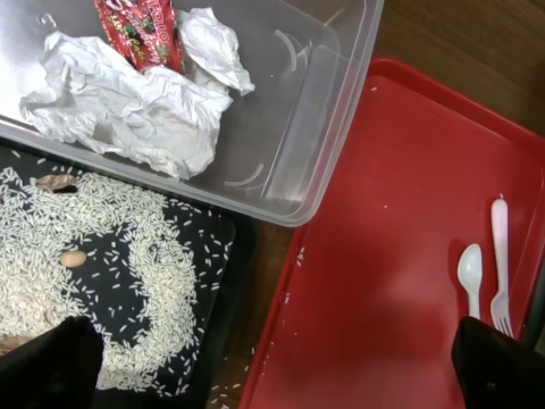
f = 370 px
The lateral correction needed for the red wrapper is to the left.
On the wrist cam picture, the red wrapper is away from where the fingers aim, vertically, by 3 inches up.
Ignoring sideways offset, the red wrapper is ahead of the fingertips along the approach axis by 9 inches.
